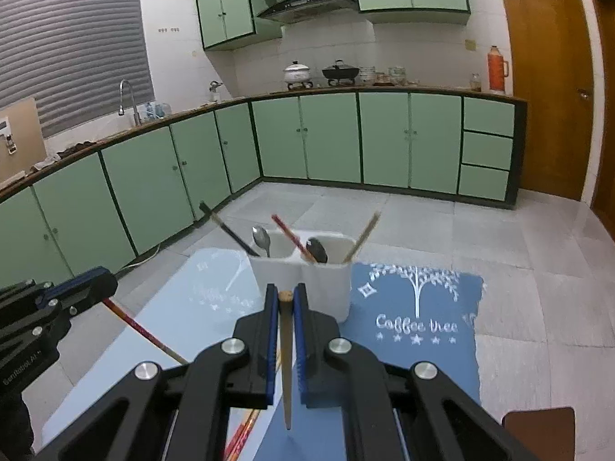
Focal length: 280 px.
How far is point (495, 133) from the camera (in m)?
1.341
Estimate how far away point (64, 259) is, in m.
1.128
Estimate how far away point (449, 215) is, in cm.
157.2
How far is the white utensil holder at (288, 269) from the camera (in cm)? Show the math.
Physical span: about 14.1 cm
Opposite edges: (253, 271), (350, 278)
Apparent span = sqrt((350 - 253)^2 + (278 - 271)^2) = 97 px
Distance = focal length * physical span / apparent span = 280 * 14.1 / 97 = 40.7 cm
